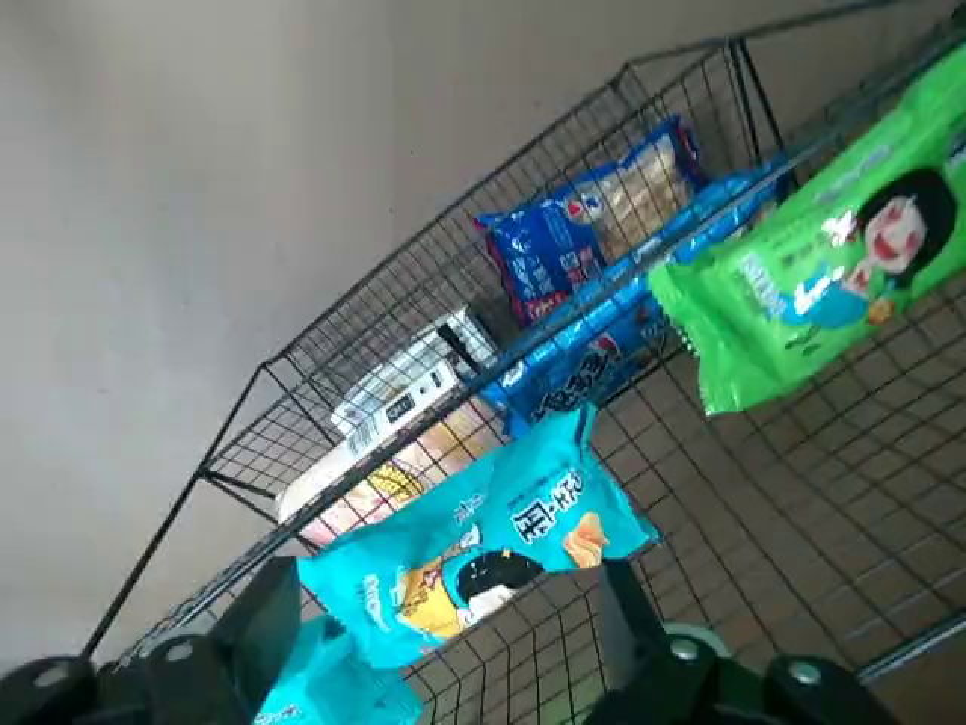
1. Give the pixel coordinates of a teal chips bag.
(485, 552)
